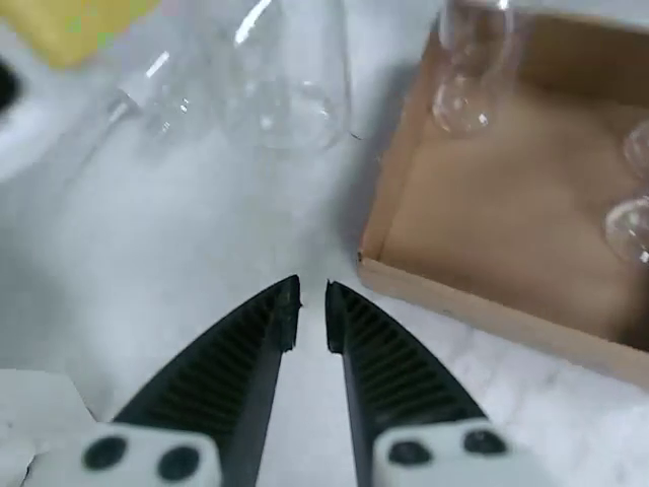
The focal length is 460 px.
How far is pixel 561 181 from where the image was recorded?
252 millimetres

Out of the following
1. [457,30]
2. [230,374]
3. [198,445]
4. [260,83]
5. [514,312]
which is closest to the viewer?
[198,445]

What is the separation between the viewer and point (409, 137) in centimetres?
25.0

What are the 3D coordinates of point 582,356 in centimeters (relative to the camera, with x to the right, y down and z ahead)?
(10.9, 4.9, 20.1)

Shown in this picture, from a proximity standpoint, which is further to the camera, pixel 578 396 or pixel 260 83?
pixel 260 83

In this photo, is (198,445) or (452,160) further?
(452,160)

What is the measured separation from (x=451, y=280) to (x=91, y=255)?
22.0 cm

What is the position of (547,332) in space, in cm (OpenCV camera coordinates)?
(8.5, 3.6, 18.4)

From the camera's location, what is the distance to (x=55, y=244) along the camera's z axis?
0.295 meters

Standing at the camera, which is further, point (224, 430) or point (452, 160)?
point (452, 160)

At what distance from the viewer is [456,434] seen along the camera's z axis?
0.079 metres

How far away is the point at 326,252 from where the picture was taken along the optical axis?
0.875 ft

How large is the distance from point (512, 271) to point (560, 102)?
10.4 centimetres

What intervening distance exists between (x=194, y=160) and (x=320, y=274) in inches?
4.59

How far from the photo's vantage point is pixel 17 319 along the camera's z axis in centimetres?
28.0

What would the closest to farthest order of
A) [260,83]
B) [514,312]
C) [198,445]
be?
[198,445] < [514,312] < [260,83]

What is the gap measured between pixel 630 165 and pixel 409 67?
0.140m

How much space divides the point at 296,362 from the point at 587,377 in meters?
0.146

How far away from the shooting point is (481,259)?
248 mm

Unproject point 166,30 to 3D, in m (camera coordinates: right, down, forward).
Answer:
(-0.122, -0.155, 0.334)

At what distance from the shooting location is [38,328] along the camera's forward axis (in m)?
0.277

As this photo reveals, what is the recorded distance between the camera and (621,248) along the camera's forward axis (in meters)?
0.234

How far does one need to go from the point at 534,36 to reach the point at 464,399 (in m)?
0.227
